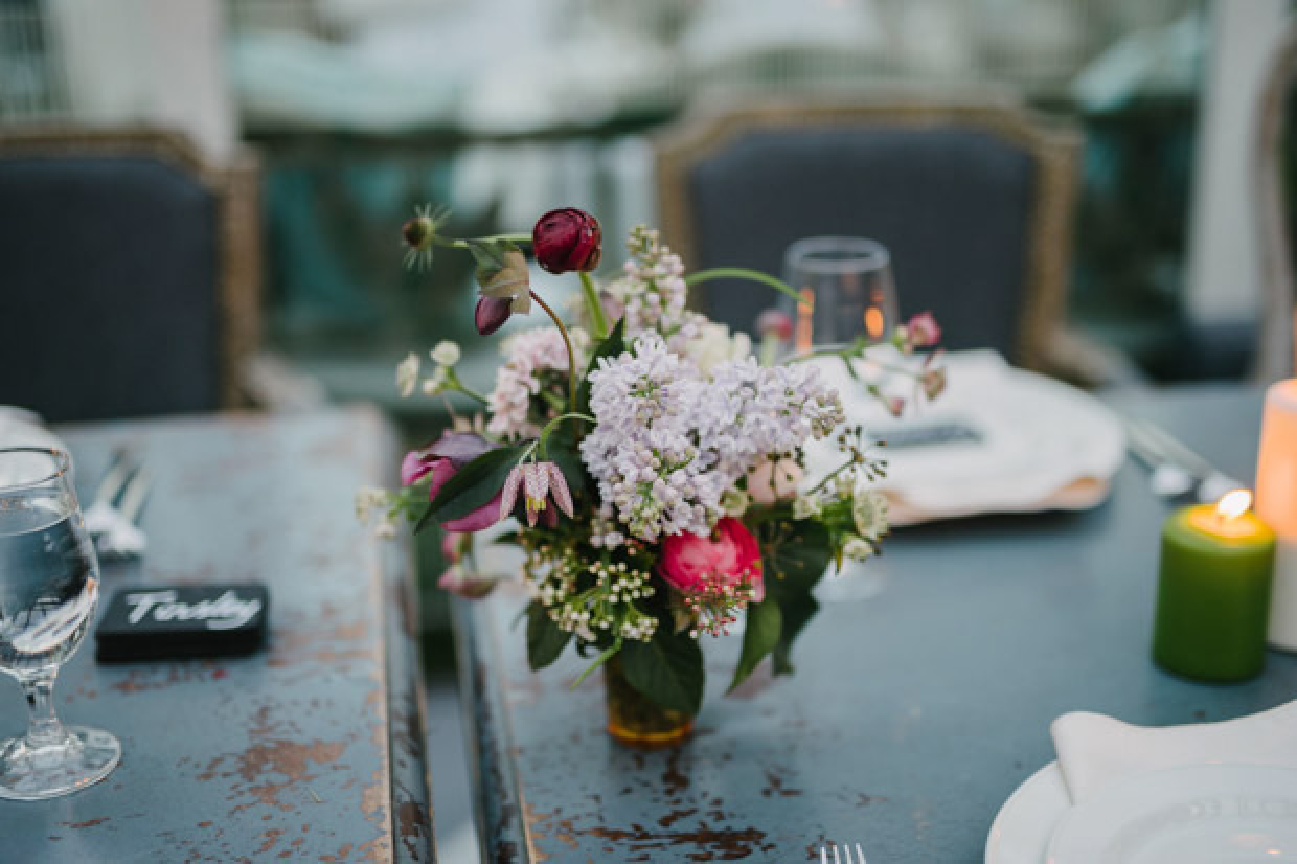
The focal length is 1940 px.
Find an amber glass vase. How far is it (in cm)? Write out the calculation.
Location: (641, 714)
Edge pixels: (603, 680), (678, 741)
Size in pixels = √((678 - 603)² + (741 - 680)²) = 97 px
Real size ≈ 5.3 cm
Distance from the camera = focal length · real size / size in pixels = 1940 · 5.3 / 97 = 106.0 cm
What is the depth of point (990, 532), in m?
1.29
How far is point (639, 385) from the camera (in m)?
0.95
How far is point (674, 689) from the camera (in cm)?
102.1
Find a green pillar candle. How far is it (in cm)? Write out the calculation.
Location: (1214, 590)
Edge pixels: (1206, 678), (1222, 498)
Size in pixels = √((1222 - 1206)² + (678 - 498)²) = 181 px
Real size ≈ 10.3 cm
Distance from the camera = focal length · real size / size in pixels = 1940 · 10.3 / 181 = 110.4 cm
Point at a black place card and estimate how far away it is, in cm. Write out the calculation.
Location: (183, 622)
Edge pixels: (95, 632), (266, 614)
Size in pixels = √((266 - 95)² + (632 - 614)²) = 172 px
Real size ≈ 10.1 cm
Distance from the camera = focal length · real size / size in pixels = 1940 · 10.1 / 172 = 113.9 cm
